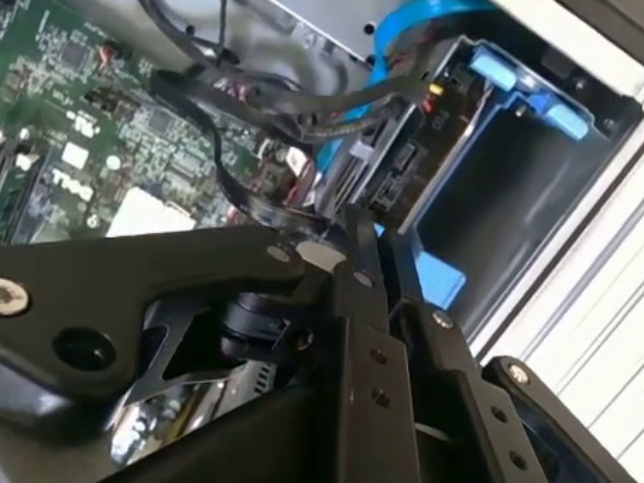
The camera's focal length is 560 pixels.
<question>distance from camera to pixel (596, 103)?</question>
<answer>Around 19.8 cm.</answer>
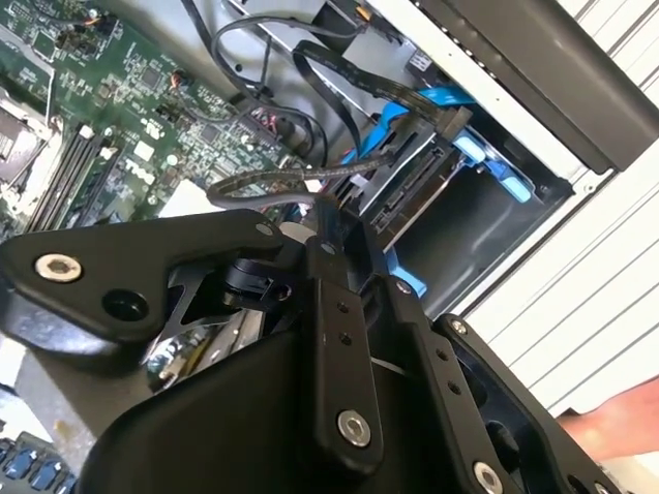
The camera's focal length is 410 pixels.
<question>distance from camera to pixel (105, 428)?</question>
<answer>Around 6.2 cm.</answer>
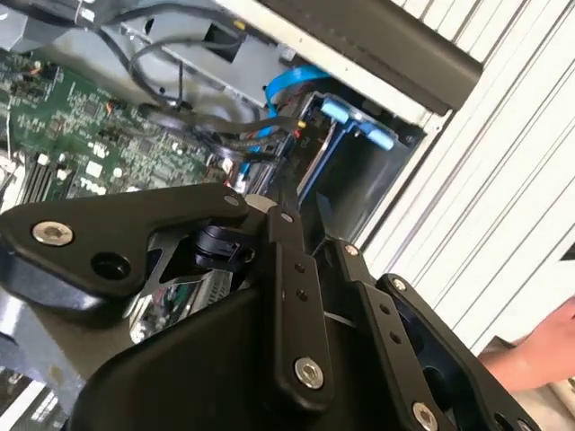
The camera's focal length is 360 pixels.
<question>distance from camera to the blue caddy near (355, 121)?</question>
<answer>Around 23.0 cm.</answer>
